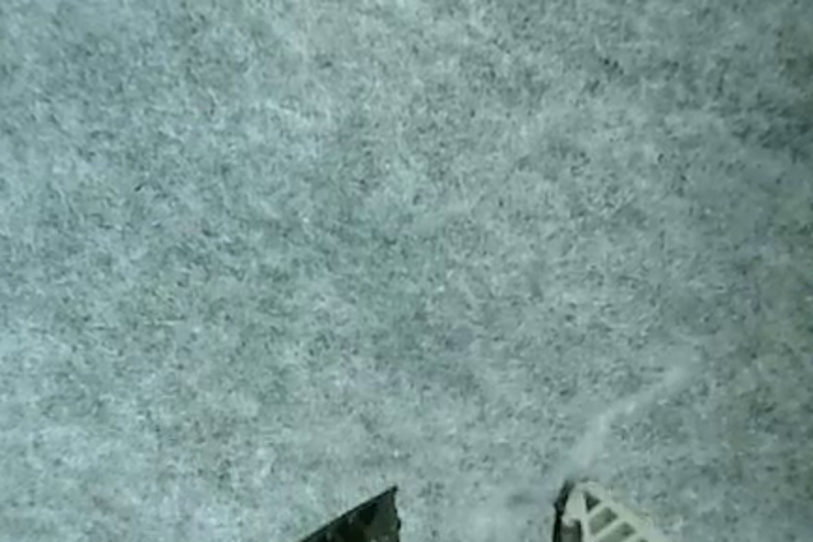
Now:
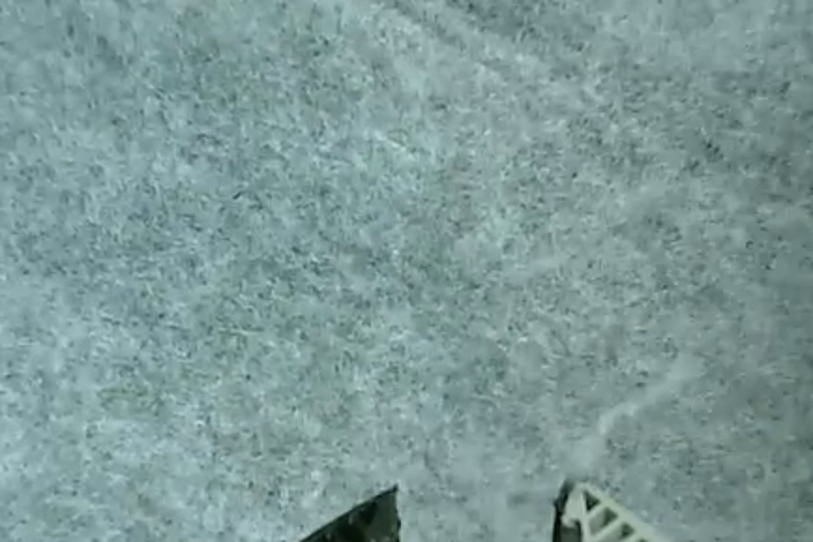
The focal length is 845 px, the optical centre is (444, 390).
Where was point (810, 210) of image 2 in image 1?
[719, 112]
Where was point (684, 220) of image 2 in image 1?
[590, 143]
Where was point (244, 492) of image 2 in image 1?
[195, 479]
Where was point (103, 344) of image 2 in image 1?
[35, 354]
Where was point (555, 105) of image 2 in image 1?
[443, 45]
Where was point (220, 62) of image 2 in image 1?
[101, 55]
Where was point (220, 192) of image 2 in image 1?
[122, 186]
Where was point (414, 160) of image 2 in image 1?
[310, 124]
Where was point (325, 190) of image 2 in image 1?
[225, 168]
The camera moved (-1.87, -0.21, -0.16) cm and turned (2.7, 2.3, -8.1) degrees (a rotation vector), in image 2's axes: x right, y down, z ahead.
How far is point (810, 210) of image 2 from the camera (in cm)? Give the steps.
In image 1: (719, 112)
Lens distortion: small
With the camera's turn undone = (719, 112) rotated by (-2.7, -2.3, 8.1) degrees = (711, 196)
Shift in x = 711 - 810 = -99 px
Pixels from centre = 711 - 444 = 267 px
Depth = (focal length · move right - pixels from centre · move ahead) / shift = (845 · (-1.87) - 267 · (-0.16)) / (-99) = (-1580.15 - (-42.72)) / (-99) = -1537.43 / (-99) = 15.5 cm
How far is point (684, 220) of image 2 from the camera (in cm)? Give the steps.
In image 1: (590, 143)
Lens distortion: small
With the camera's turn undone = (590, 143) rotated by (-2.7, -2.3, 8.1) degrees = (584, 207)
Shift in x = 584 - 684 = -100 px
Pixels from centre = 584 - 444 = 140 px
Depth = (focal length · move right - pixels from centre · move ahead) / shift = (845 · (-1.87) - 140 · (-0.16)) / (-100) = (-1580.15 - (-22.4)) / (-100) = -1557.75 / (-100) = 15.6 cm
